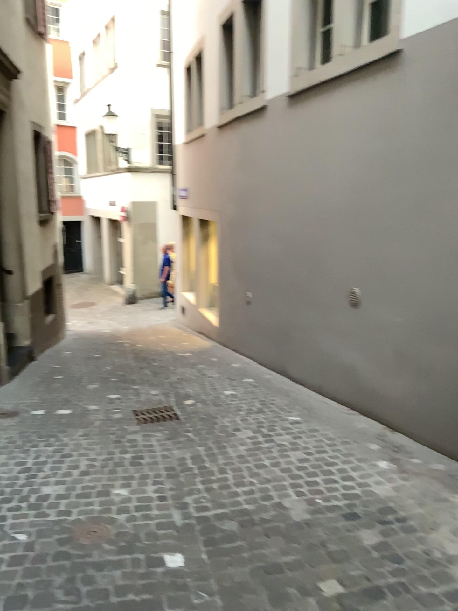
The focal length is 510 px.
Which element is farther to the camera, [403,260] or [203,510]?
[403,260]

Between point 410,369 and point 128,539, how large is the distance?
7.32 ft

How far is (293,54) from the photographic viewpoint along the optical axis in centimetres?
497

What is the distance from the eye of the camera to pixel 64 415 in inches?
173

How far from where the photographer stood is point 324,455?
341cm

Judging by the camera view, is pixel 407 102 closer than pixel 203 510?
No

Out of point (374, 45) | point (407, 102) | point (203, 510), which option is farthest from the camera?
point (374, 45)

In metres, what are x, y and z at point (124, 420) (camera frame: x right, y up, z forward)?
(-0.87, -1.02, 4.29)

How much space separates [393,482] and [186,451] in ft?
4.58

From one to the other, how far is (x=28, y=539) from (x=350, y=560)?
4.96 feet

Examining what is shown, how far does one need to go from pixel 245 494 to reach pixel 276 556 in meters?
0.62

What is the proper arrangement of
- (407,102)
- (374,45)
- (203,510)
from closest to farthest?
1. (203,510)
2. (407,102)
3. (374,45)

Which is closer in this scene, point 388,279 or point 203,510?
point 203,510

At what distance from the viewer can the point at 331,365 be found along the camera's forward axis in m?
4.70

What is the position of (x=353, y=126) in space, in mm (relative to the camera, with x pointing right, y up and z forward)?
(1008, 1389, 4121)

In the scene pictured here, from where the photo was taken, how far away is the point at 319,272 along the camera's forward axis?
15.8 feet

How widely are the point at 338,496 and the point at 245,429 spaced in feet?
4.07

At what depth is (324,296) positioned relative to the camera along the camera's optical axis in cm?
475

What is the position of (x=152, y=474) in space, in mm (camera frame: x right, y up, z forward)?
(-472, -1103, 3201)

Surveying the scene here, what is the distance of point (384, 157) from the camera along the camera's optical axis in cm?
377

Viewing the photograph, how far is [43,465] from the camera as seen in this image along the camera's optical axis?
3338 mm

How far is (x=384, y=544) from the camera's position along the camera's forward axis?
7.77 ft

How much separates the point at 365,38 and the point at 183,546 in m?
3.74
